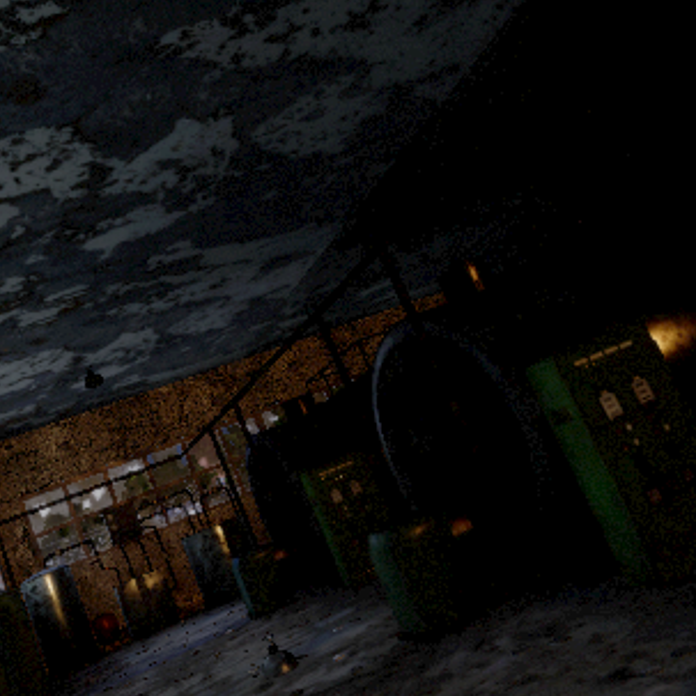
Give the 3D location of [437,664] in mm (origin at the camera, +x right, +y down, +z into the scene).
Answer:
(864, 3268, 7705)

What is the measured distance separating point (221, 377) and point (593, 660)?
18989 millimetres

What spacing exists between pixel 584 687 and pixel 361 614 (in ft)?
20.7

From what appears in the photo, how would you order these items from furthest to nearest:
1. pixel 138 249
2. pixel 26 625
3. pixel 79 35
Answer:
1. pixel 26 625
2. pixel 138 249
3. pixel 79 35

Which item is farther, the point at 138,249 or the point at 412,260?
the point at 412,260

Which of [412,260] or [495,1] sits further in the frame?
[412,260]

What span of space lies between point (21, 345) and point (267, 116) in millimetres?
7460

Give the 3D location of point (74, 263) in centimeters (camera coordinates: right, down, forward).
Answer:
(-449, -139, 1148)

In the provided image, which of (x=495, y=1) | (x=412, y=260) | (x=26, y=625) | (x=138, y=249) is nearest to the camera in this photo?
(x=495, y=1)

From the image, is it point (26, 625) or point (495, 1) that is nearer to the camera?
point (495, 1)

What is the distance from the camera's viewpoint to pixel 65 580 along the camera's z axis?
63.3ft

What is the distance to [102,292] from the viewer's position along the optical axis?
1325 cm

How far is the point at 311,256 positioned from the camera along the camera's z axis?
16.9 metres

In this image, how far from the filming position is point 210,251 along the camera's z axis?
13735 millimetres

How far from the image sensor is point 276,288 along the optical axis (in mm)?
18158

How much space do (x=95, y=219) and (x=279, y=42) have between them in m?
3.84

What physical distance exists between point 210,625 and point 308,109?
12.4 m

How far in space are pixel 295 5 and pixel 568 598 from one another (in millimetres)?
7054

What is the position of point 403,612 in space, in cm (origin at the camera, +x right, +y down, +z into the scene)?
(61, 323, 909)

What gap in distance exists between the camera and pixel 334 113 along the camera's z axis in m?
10.8

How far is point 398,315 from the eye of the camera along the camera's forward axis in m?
27.5

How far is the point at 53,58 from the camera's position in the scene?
6.91 meters

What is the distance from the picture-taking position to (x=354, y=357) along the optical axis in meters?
26.3
